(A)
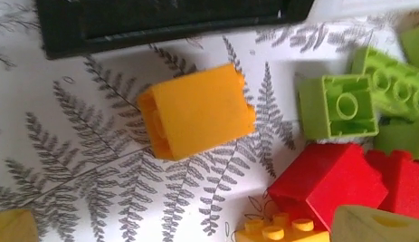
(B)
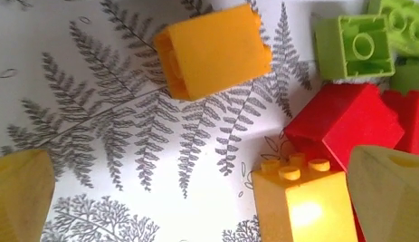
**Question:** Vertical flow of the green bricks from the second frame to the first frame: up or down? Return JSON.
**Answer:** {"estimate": "down"}

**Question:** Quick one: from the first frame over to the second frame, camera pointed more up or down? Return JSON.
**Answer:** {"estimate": "down"}

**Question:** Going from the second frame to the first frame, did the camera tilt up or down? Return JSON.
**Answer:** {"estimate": "up"}

